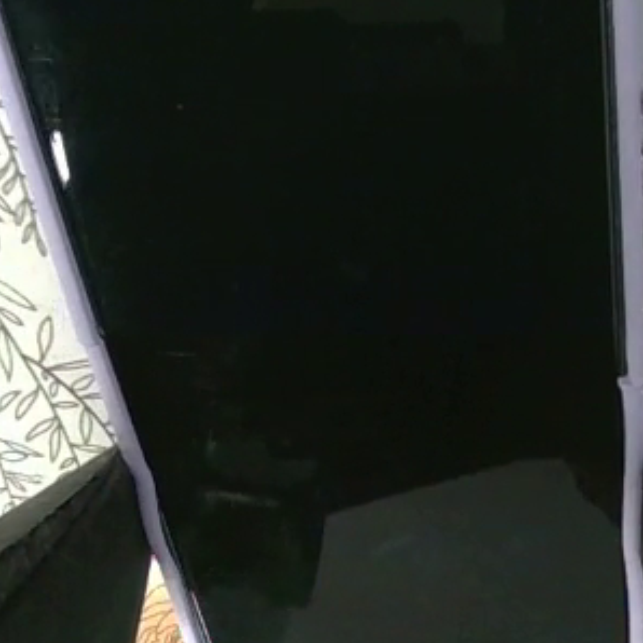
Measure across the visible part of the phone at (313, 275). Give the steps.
Actual size ~ 7.6 cm
Edges: (64, 286), (642, 261)
Size in pixels = sqrt((642 - 64)**2 + (286 - 261)**2) = 579 px
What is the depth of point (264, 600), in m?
0.145
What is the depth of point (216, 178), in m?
0.115
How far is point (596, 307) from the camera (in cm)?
12.4
